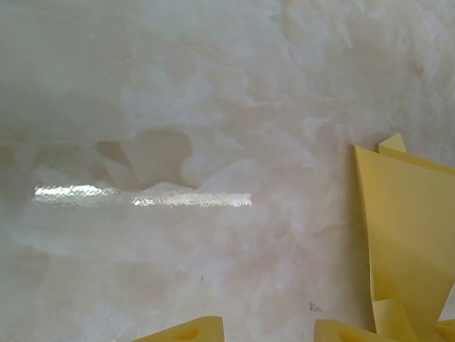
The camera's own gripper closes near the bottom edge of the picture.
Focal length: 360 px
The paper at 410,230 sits 15.3 centimeters from the gripper's fingertips.
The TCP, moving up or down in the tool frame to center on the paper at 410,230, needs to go 3.9 centimeters down.
